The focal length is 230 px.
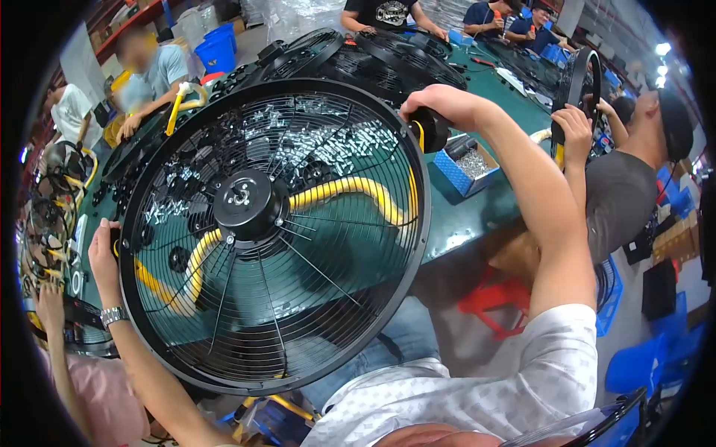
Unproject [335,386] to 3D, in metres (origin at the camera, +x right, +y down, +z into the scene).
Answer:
(-0.079, 0.388, 0.465)

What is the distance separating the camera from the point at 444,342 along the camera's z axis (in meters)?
1.118

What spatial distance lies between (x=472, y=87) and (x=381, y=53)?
0.552 metres

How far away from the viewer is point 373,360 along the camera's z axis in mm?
511

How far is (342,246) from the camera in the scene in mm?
481

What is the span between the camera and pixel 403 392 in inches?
11.77

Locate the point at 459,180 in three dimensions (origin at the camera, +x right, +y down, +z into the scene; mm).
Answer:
(222, -115, 512)

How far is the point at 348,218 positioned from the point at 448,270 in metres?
0.986

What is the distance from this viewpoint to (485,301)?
1.142 meters

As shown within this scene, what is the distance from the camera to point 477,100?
0.224m

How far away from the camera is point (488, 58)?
1.010m

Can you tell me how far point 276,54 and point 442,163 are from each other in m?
0.619

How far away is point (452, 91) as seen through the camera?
229mm

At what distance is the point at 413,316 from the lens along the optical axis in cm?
56.7

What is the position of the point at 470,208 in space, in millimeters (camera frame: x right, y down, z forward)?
(247, -49, 507)
